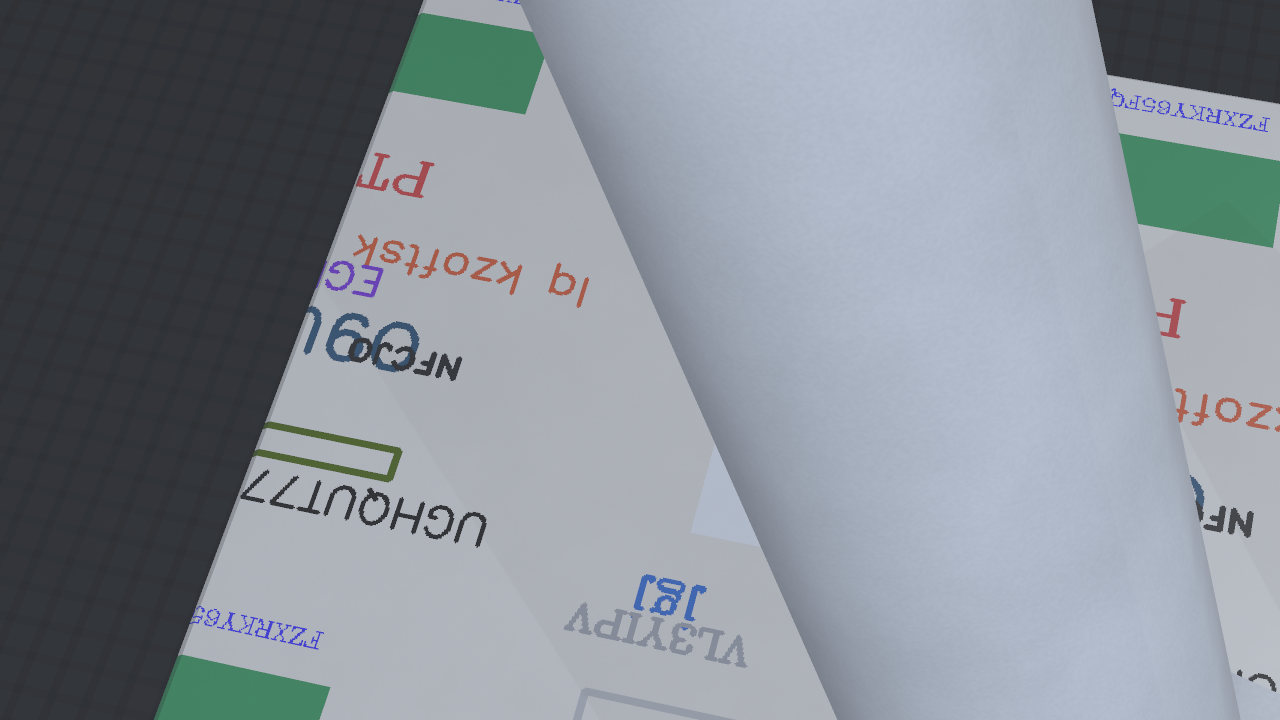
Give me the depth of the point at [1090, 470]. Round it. 0.38 meters
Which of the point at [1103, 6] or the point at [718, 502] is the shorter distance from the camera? the point at [718, 502]
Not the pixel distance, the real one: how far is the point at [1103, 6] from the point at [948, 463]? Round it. 1.71 meters
